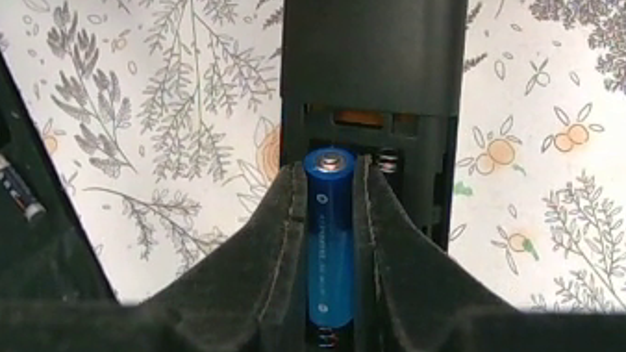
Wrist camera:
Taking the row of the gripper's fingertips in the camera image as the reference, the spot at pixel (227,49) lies above it.
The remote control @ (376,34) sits 32 millimeters from the gripper's fingertips.
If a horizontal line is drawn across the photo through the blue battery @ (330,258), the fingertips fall above it.
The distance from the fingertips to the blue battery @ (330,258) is 15 millimeters.
